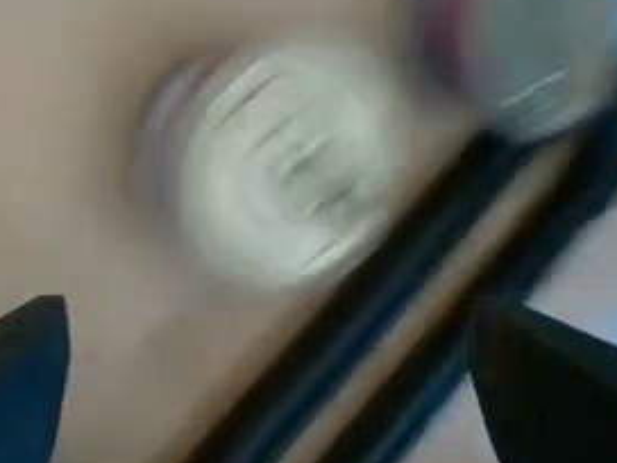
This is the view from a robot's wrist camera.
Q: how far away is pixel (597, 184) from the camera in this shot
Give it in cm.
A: 36.1 centimeters
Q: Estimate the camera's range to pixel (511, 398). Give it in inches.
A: 4.0 inches
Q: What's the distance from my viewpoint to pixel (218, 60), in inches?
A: 10.0 inches
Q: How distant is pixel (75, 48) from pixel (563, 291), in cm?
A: 26.0 centimeters
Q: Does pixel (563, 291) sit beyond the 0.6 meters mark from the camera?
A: no
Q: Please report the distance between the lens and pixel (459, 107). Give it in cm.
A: 32.2 centimeters
